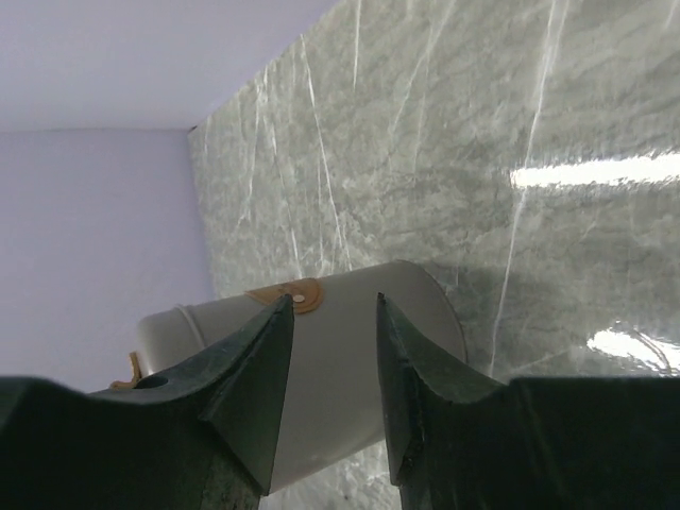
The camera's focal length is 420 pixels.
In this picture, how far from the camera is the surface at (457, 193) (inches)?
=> About 8.9 in from the camera.
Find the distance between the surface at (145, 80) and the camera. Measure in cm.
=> I'd say 46.7 cm.
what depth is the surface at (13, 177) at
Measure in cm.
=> Estimated at 70.3 cm.
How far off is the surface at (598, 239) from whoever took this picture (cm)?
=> About 16.5 cm from the camera.
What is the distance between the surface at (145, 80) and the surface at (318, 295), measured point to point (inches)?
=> Approximately 15.4 in.
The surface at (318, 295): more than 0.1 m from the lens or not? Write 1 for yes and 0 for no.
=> 1
